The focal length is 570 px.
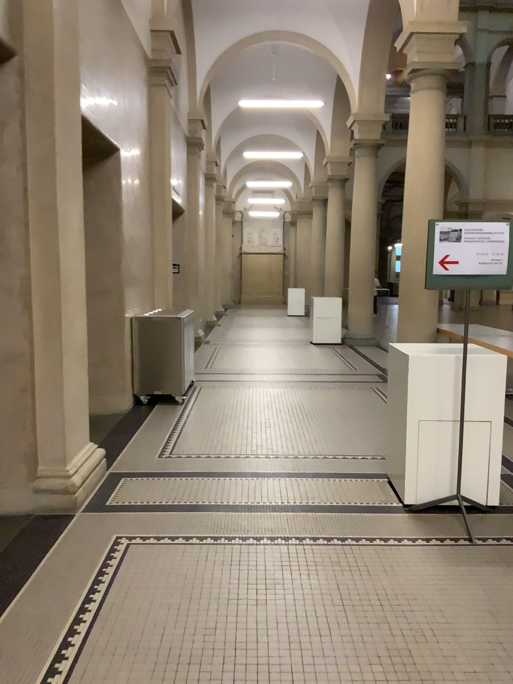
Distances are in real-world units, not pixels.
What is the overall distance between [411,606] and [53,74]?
3.46 m

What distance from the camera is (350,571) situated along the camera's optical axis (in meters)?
2.86

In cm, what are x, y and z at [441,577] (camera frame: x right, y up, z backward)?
(90, -117, -280)

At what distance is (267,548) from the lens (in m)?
3.11

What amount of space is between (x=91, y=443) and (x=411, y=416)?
2.31 metres

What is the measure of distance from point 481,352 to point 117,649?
2.62m

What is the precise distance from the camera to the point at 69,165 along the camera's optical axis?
11.4 ft

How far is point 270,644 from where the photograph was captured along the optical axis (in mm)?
2303

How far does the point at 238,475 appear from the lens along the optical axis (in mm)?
4188

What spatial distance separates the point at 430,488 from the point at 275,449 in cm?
150

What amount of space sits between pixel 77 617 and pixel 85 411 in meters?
1.74

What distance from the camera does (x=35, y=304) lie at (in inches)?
135

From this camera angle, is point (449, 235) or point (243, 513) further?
point (243, 513)

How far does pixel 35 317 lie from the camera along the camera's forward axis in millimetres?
3441

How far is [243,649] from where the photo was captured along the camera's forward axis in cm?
227

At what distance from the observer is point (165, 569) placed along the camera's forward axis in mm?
2871

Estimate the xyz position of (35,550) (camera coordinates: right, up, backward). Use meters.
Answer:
(-1.20, -1.14, -3.07)

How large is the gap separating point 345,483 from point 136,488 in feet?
4.79

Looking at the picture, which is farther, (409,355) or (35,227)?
(409,355)

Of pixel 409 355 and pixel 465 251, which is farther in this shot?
pixel 409 355

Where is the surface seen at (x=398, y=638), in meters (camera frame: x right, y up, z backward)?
(0.58, -1.23, -2.34)
